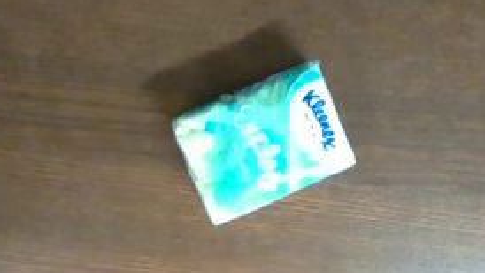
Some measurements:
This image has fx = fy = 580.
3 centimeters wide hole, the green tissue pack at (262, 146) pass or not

No.

